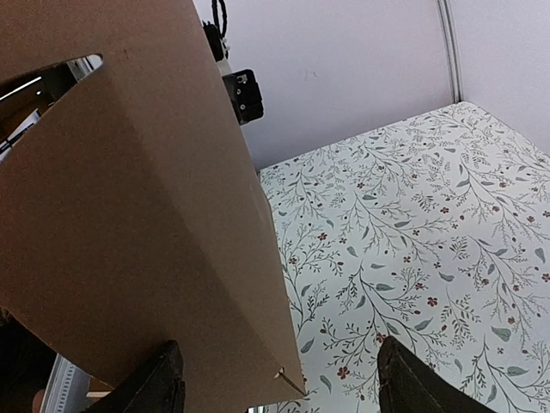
Operator: Estimate how far from the lens point (161, 259) is.
Robot: 8 cm.
Operator: Next, the distance between point (333, 318) and point (337, 233).
Robot: 19 cm.
Operator: please estimate depth for point (337, 233)
Robot: 57 cm.
Operator: How far into the scene is point (113, 245), counting from the camera?
Robot: 7 cm.
